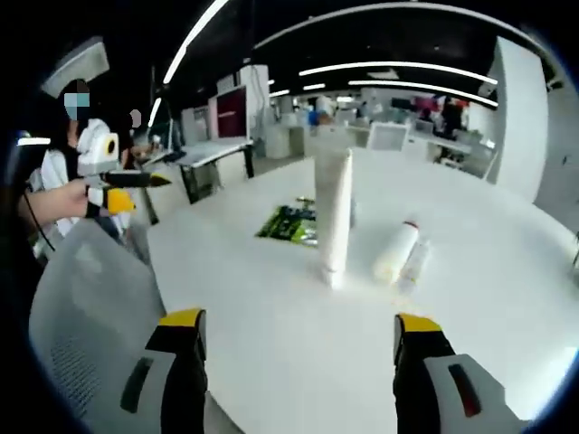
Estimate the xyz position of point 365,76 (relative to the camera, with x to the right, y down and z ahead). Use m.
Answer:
(1.660, -3.864, 3.581)

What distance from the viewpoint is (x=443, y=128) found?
2.796 meters

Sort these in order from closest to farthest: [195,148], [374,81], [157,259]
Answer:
1. [157,259]
2. [195,148]
3. [374,81]

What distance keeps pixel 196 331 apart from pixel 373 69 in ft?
18.486

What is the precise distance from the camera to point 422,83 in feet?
10.154

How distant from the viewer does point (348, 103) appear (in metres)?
4.093

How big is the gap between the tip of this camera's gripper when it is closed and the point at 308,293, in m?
0.133

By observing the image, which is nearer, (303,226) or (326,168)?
(326,168)

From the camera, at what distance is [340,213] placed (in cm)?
19.3

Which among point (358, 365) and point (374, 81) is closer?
point (358, 365)

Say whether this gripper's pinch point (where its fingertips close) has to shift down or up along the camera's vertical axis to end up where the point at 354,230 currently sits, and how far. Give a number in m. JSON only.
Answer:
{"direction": "up", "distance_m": 0.049}

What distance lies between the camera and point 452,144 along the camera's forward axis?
1.731m

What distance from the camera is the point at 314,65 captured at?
3559 mm

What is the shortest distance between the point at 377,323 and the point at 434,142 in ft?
7.901

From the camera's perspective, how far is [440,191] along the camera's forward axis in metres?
0.504

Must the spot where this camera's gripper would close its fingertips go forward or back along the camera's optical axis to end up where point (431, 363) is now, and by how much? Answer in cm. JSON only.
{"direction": "back", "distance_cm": 8.1}

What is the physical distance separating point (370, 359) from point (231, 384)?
15.7 cm

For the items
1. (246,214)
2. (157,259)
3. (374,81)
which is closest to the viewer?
(157,259)

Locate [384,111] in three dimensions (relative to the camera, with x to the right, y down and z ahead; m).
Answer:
(2.191, -3.017, 4.010)

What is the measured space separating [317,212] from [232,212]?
0.322 m

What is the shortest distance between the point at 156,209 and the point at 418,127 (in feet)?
15.565

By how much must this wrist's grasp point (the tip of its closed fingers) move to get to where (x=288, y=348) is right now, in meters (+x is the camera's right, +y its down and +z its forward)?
(-0.026, 0.085, 0.061)

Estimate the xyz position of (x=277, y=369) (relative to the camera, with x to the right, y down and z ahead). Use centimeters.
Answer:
(-2.6, 15.6, 16.6)

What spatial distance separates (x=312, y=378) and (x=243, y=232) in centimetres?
31.1

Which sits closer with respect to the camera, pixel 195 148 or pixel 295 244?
pixel 295 244

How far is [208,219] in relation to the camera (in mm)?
463

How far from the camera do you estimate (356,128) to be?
2367 millimetres
